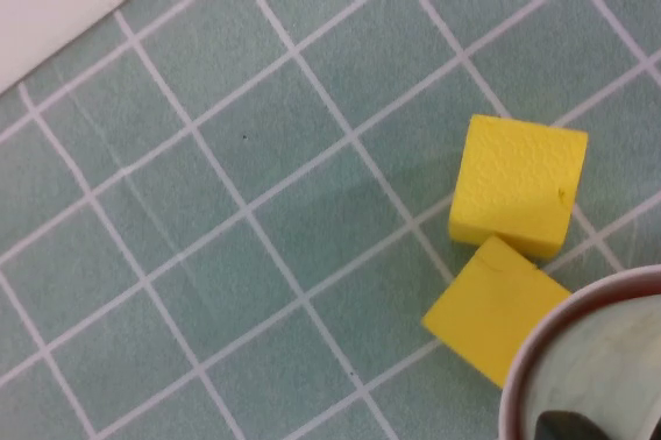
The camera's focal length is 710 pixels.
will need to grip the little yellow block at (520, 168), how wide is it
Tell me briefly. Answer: To grasp the little yellow block at (520, 168), the gripper must open about 0.037 m.
